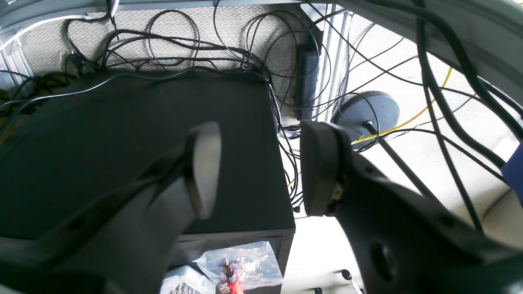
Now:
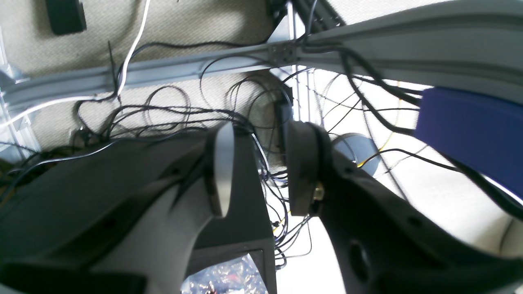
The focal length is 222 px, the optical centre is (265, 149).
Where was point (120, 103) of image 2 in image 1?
[114, 26]
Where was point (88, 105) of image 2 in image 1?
[77, 25]
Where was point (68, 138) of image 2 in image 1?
[59, 62]
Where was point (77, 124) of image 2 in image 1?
[67, 46]
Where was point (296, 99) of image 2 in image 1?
[324, 47]
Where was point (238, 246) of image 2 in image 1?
[257, 233]
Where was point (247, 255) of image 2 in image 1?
[265, 240]
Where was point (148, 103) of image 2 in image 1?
[148, 29]
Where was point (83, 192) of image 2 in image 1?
[85, 143]
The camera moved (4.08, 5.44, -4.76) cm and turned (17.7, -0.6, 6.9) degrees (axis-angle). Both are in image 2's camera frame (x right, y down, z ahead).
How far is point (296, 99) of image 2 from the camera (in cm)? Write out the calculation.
Same point in image 1: (324, 47)
Lens distortion: small
Without the rotation = (324, 47) rotated by (-17.7, 0.6, -6.9) degrees = (313, 116)
Shift in x = 313 - 296 = 17 px
Pixels from centre = 313 - 265 = 48 px
Depth = (focal length * move right - pixels from centre * move ahead) / shift = (222 * 4.08 - 48 * (-4.76)) / 17 = (905.76 - (-228.48)) / 17 = 1134.24 / 17 = 66.7 cm
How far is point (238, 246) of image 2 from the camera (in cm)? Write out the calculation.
Same point in image 1: (257, 233)
Lens distortion: small
Without the rotation = (257, 233) rotated by (-17.7, 0.6, -6.9) degrees = (275, 325)
Shift in y = 325 - 246 = 79 px
Pixels from centre = 325 - 149 = 176 px
Depth = (focal length * move down - pixels from centre * move ahead) / shift = (222 * 5.44 - 176 * (-4.76)) / 79 = (1207.68 - (-837.76)) / 79 = 2045.44 / 79 = 25.9 cm
